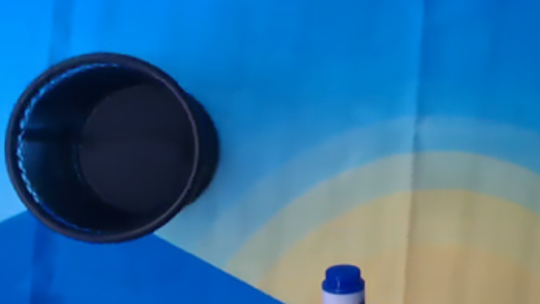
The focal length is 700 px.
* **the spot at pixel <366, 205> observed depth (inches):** 16.9
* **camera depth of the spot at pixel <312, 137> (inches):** 17.0
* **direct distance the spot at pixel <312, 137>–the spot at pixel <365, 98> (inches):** 1.6
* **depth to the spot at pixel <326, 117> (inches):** 17.0
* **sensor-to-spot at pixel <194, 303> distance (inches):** 17.0
